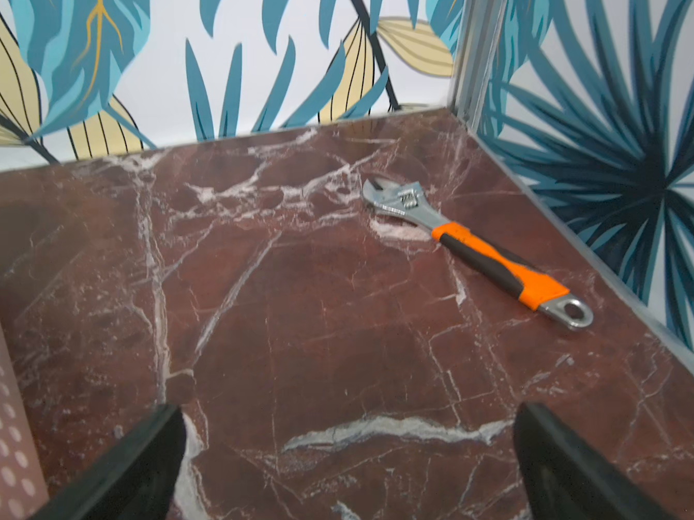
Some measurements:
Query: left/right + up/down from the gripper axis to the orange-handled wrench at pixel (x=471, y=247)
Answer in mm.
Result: You'd move 97mm to the right and 52mm down.
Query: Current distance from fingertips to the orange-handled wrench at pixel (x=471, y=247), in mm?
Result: Close to 209mm.
